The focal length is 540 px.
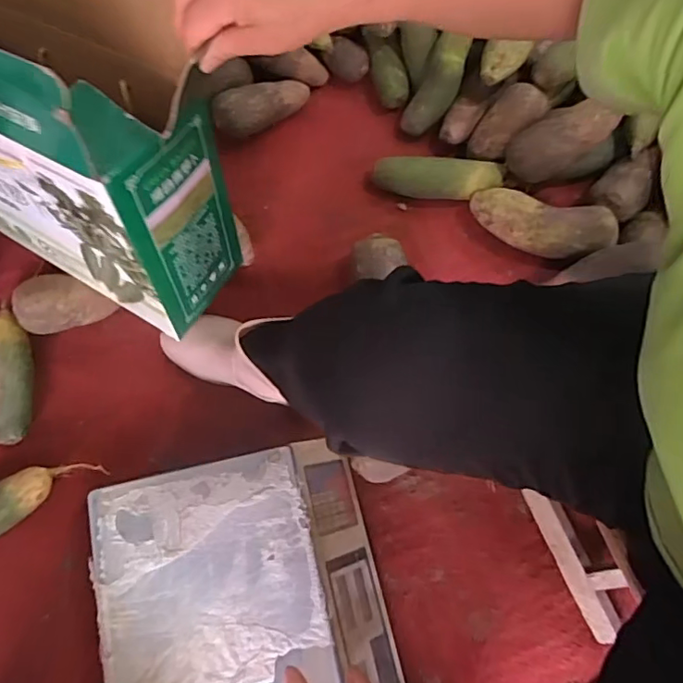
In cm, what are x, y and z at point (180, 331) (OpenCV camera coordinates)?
(-19.5, -1.3, 63.1)

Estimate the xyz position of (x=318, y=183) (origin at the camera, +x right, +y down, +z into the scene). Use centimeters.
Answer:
(-3.9, -24.9, 83.0)

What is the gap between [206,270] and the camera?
0.611 metres

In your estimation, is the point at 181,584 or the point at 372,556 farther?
the point at 372,556

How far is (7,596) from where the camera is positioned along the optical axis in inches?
25.06

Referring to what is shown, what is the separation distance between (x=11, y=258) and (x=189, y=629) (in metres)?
0.555

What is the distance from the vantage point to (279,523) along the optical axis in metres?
0.604

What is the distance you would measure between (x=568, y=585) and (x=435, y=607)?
0.164 m

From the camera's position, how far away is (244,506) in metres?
0.604

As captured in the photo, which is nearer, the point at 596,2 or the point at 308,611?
the point at 596,2

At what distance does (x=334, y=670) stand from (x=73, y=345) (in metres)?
0.505

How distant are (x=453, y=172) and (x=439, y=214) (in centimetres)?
7.0

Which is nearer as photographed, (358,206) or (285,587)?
(285,587)

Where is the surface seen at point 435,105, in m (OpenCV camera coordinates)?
(0.138, -0.359, 0.809)

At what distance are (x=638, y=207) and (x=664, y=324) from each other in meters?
0.588

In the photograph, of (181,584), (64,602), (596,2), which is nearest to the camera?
(596,2)

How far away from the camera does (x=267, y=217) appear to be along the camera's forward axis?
809 mm

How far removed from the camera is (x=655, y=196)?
2.710 feet

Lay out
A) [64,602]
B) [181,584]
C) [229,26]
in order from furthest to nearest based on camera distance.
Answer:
1. [64,602]
2. [181,584]
3. [229,26]

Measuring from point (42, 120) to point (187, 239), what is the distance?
0.624 ft

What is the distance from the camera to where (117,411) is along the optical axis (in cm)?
72.1

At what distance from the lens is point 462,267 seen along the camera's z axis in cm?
82.5

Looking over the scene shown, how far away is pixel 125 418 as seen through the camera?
0.721 metres
